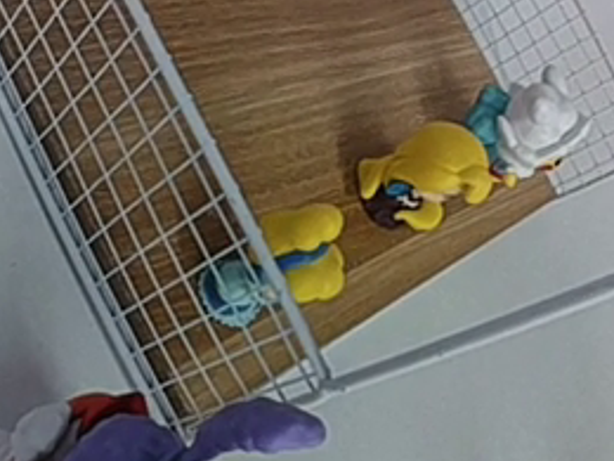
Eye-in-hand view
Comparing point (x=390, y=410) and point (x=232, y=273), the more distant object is point (x=390, y=410).
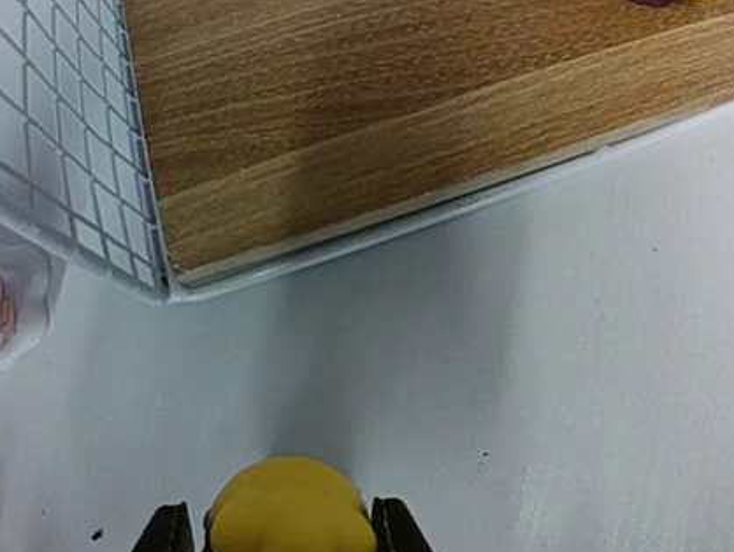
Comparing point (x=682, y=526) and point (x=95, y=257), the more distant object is point (x=682, y=526).
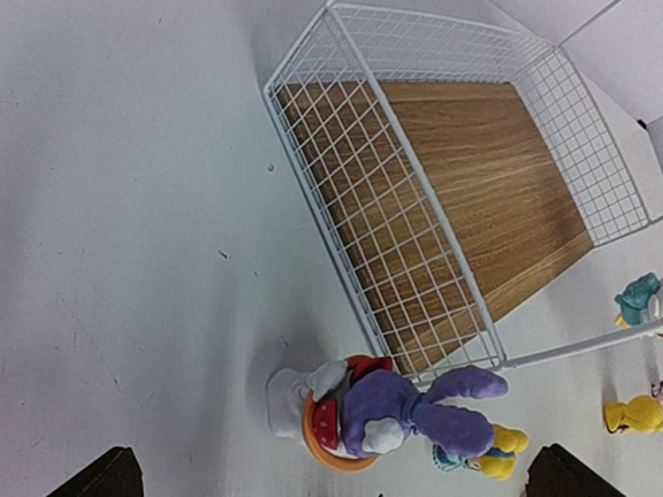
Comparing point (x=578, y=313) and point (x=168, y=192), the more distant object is point (x=578, y=313).
